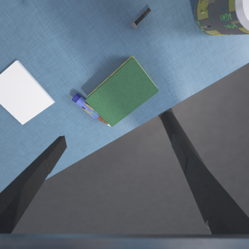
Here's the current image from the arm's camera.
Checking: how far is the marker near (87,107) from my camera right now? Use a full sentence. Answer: In camera coordinates, the marker near (87,107) has a depth of 299 mm.
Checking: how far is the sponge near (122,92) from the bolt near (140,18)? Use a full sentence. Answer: Measured point to point, the sponge near (122,92) and the bolt near (140,18) are 113 mm apart.
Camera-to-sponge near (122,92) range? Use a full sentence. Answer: The camera is separated from the sponge near (122,92) by 274 mm.
